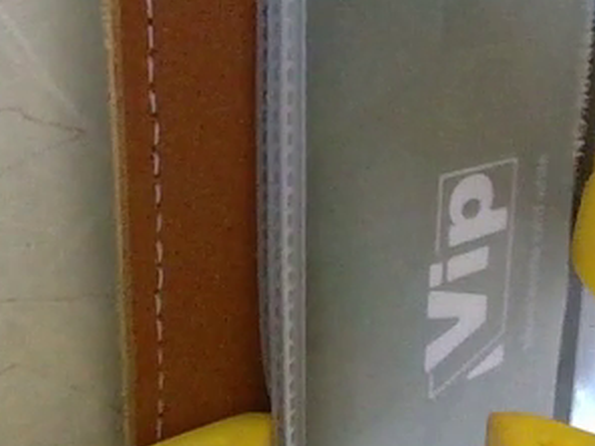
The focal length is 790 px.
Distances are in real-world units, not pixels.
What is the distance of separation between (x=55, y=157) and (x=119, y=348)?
2.2cm

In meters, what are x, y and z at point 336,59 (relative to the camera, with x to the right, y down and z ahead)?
(0.005, -0.019, 0.089)

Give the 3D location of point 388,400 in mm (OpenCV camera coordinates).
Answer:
(13, 24, 108)

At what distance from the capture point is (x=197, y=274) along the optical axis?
0.088m

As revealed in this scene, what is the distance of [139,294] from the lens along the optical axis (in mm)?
84

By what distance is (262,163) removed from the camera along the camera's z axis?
0.088 m

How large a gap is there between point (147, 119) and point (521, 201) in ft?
0.199

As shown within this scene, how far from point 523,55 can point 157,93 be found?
0.055 meters

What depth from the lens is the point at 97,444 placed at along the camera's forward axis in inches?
3.51

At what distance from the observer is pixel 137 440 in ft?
0.290

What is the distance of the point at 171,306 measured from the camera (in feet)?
0.285

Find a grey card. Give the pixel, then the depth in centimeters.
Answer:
(439, 175), 10.3 centimeters

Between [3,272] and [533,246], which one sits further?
[533,246]

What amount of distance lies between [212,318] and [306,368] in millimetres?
14

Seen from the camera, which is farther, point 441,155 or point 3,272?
point 441,155

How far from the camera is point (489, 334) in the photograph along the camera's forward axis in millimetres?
118

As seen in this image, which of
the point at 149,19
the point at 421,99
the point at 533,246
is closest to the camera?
the point at 149,19

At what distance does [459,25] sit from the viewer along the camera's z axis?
0.099m
